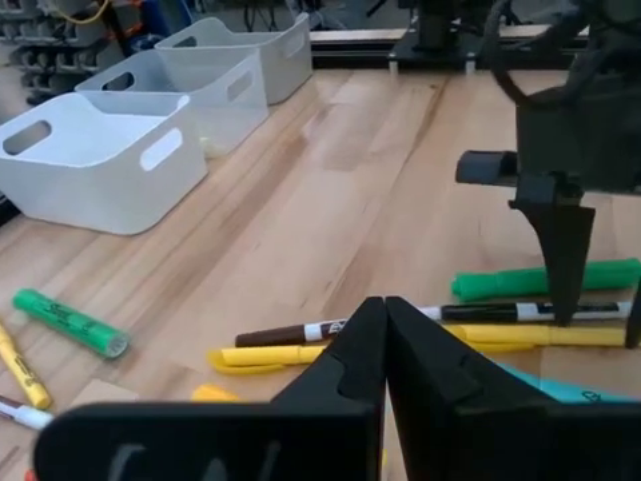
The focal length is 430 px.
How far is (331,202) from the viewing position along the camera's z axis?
0.401 metres

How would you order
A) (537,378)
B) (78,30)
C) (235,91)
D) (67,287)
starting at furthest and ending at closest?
(78,30), (235,91), (67,287), (537,378)

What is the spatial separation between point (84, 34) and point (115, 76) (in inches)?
96.81

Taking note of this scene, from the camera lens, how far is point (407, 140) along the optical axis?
462mm

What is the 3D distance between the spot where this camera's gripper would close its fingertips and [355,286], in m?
0.209

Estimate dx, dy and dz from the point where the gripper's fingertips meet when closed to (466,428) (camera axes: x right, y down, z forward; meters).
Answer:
(0.001, 0.004, -0.056)

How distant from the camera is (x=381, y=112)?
1.709 ft

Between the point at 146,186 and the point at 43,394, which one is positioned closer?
the point at 43,394

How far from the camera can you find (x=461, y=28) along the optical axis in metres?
0.582

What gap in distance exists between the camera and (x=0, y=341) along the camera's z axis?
326mm

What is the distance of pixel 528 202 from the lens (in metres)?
0.233

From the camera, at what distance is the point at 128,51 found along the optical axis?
282.6 cm

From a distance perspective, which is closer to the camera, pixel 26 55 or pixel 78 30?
pixel 78 30

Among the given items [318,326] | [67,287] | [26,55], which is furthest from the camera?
[26,55]

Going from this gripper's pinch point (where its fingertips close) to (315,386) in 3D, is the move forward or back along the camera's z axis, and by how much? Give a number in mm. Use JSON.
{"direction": "back", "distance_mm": 45}

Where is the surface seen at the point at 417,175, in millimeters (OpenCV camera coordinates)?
(93, -62, 411)

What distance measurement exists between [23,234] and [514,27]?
0.718 metres

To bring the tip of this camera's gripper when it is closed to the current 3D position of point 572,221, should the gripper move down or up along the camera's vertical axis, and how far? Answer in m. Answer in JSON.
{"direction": "up", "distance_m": 0.031}

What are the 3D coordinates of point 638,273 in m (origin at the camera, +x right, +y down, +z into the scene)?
(0.208, 0.021, 0.267)

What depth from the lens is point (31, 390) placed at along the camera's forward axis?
290 millimetres

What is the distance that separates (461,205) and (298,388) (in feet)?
1.090

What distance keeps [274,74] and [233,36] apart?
181mm

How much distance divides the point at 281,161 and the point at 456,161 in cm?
18.4

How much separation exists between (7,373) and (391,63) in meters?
0.547

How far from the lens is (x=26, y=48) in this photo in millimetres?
2931

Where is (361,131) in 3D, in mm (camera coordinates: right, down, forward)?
(47, -125, 494)

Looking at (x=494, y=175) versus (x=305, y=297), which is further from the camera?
(x=305, y=297)
